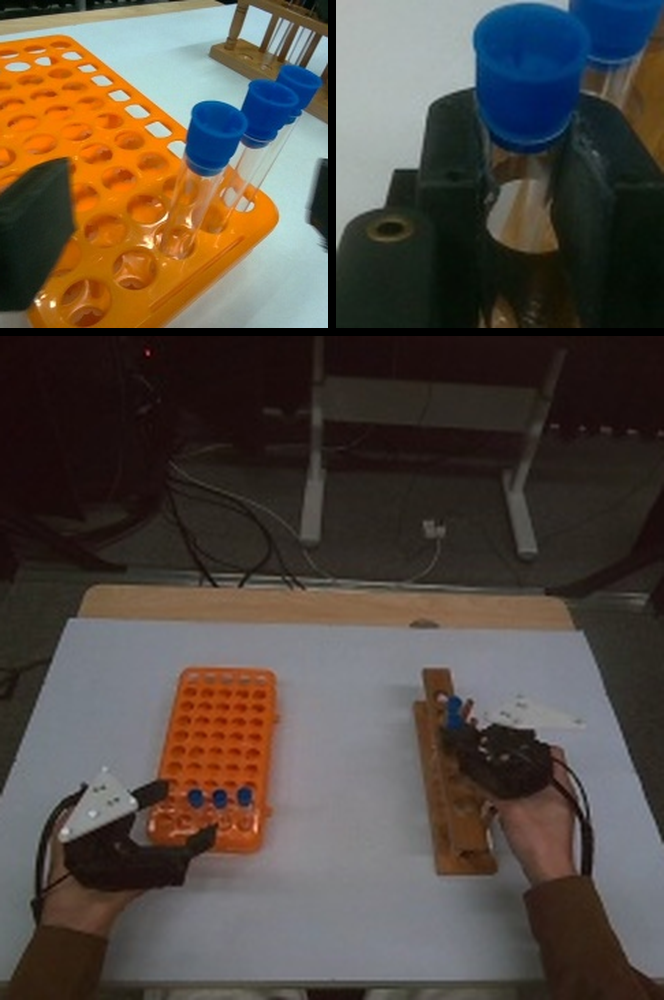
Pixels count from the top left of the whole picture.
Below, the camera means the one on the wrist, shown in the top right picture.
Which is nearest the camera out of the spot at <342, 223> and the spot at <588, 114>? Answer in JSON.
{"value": "spot at <588, 114>"}
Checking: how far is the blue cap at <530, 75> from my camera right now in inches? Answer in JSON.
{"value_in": 2.7}
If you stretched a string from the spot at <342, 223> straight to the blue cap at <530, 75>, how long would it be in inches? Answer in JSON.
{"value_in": 6.1}
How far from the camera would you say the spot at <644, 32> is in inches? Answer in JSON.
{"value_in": 3.1}
